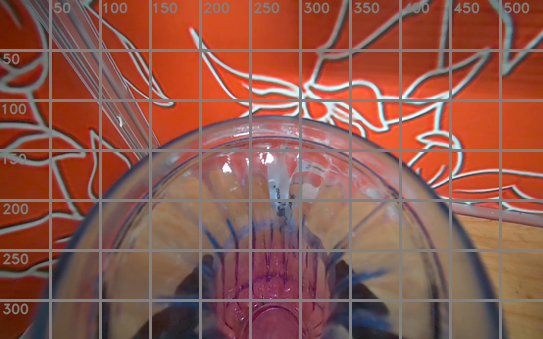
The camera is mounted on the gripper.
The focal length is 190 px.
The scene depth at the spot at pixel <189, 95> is 30 cm.
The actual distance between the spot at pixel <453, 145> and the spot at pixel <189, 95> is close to 39 cm.
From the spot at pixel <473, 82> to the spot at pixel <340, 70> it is 14 cm.
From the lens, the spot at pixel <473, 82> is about 21 cm away.
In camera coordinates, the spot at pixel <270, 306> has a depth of 12 cm.
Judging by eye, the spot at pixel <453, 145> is 26 cm from the camera.
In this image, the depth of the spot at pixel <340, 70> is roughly 23 cm.
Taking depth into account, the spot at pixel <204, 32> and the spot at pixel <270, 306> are 28 cm apart.
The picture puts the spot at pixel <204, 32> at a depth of 23 cm.
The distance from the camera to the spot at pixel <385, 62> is 21 cm.
